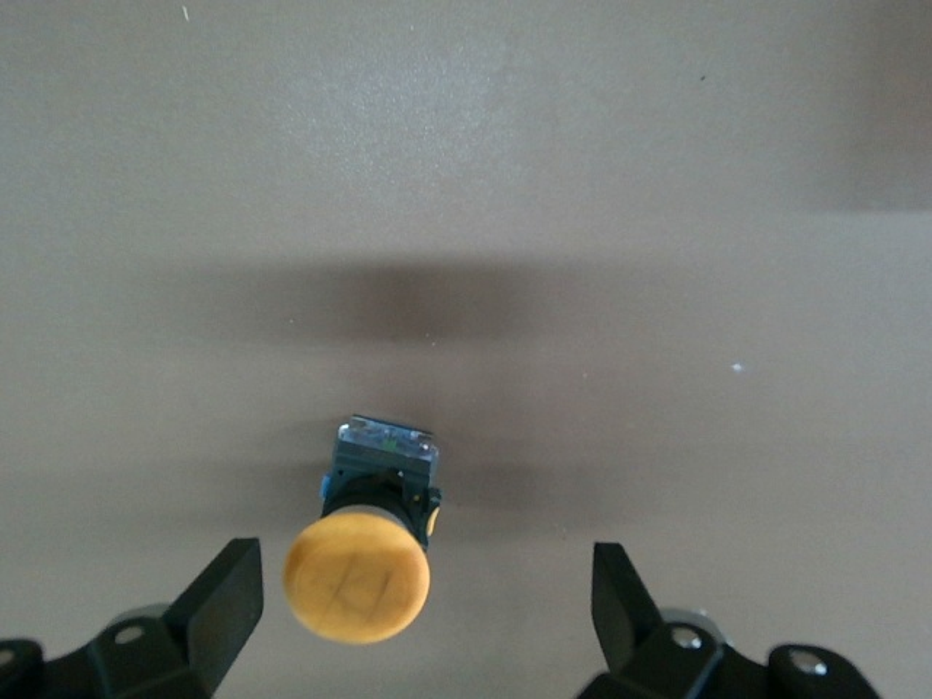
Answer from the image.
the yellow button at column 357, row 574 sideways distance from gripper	Left by 0.018 metres
